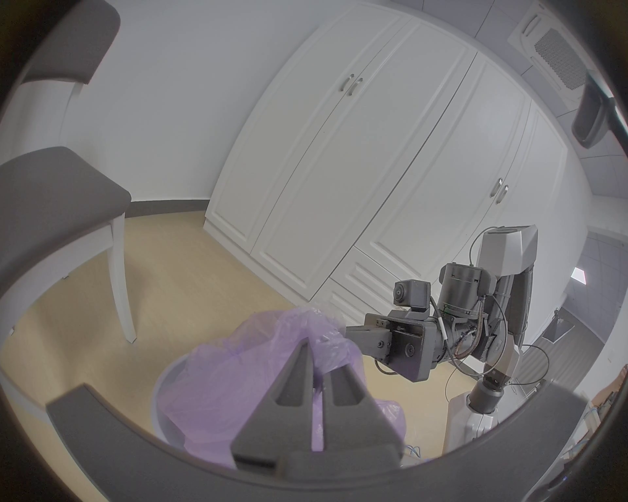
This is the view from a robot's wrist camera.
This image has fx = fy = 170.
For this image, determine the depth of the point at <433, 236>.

616mm

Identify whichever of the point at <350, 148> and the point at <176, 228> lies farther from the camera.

the point at <176, 228>

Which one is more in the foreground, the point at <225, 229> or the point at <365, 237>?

the point at <365, 237>

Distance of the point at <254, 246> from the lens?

857mm

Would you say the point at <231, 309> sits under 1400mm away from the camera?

yes

